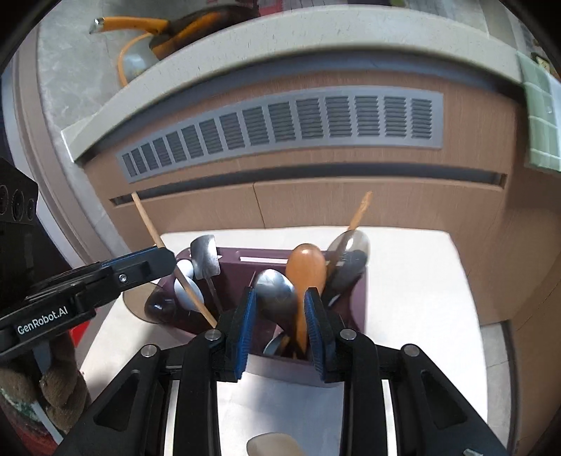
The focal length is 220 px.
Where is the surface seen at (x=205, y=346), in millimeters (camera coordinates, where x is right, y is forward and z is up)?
(-25, 65, -38)

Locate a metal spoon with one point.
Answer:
[276,291]

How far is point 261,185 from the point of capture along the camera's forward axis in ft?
1.115

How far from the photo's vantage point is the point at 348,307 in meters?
0.138

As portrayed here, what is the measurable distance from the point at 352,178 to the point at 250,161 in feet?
0.507

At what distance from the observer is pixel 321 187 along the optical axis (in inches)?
12.42

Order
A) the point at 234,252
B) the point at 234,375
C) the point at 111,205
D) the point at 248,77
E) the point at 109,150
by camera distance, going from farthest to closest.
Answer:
the point at 111,205 > the point at 109,150 > the point at 248,77 > the point at 234,252 > the point at 234,375

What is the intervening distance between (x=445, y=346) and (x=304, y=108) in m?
0.333

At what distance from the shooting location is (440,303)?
20.3 centimetres

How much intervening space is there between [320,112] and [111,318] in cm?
48.0

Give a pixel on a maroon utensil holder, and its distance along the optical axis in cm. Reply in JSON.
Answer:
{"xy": [357, 298], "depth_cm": 13.3}

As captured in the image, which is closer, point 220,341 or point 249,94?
point 220,341

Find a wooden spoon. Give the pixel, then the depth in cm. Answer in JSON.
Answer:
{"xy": [306, 270], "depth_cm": 15.1}

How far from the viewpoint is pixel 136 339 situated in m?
0.251

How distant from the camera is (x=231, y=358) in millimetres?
64

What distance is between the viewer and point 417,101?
0.192 metres

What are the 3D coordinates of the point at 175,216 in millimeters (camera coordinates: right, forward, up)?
(-225, 431, 47)

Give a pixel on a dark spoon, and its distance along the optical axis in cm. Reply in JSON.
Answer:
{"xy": [348, 255], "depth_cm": 15.0}

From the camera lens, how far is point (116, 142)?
0.331m

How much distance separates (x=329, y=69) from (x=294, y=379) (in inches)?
13.41

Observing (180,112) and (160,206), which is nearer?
(180,112)
